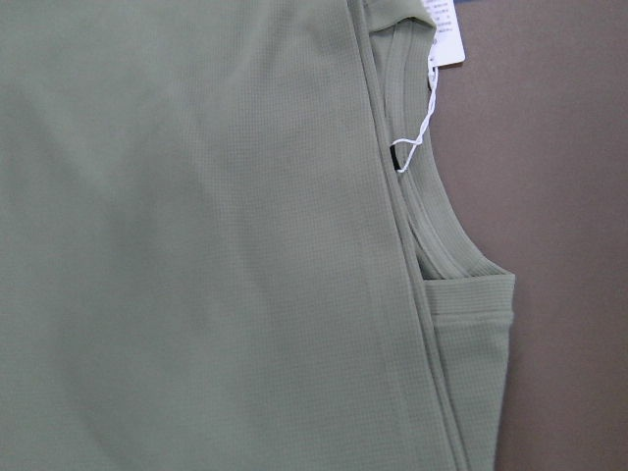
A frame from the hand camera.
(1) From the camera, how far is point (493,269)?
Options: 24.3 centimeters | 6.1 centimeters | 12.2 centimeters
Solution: 24.3 centimeters
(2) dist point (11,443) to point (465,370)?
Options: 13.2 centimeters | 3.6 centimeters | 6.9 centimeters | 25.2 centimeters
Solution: 25.2 centimeters
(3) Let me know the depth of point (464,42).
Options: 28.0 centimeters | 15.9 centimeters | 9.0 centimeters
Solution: 28.0 centimeters
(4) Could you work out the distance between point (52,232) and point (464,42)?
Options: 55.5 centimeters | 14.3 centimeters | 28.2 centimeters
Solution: 28.2 centimeters
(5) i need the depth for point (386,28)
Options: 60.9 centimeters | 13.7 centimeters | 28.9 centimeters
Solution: 28.9 centimeters
